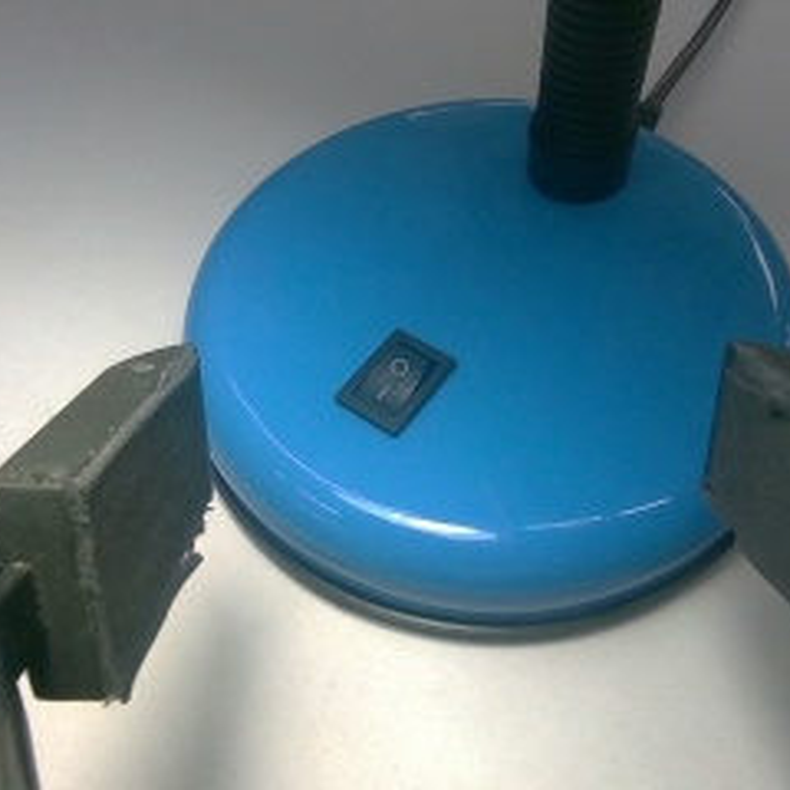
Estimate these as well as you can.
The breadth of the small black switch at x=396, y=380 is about 0.8 inches.
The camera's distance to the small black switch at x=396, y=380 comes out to 5.6 inches.
